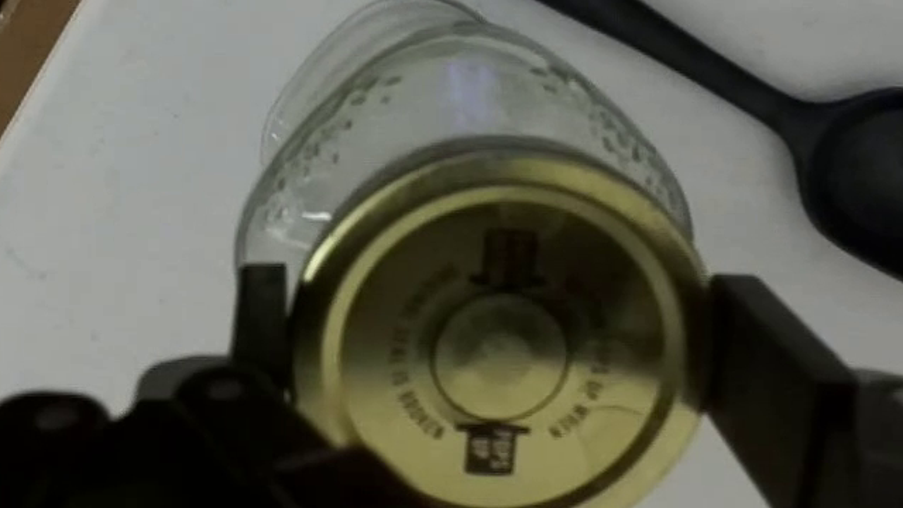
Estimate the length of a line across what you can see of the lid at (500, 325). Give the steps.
True size ~ 6.3 cm
Opposite edges: (340, 213), (680, 452)
Size in pixels = sqrt((680 - 340)**2 + (452 - 213)**2) = 416 px
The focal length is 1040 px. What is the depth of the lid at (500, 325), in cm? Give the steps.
Distance from the camera = focal length * true size / size in pixels = 1040 * 6.3 / 416 = 15.8 cm
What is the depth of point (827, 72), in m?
0.32
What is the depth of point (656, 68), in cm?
32.3
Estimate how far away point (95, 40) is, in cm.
32.5
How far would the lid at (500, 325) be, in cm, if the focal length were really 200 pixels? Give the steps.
Distance from the camera = focal length * true size / size in pixels = 200 * 6.3 / 416 = 3.0 cm
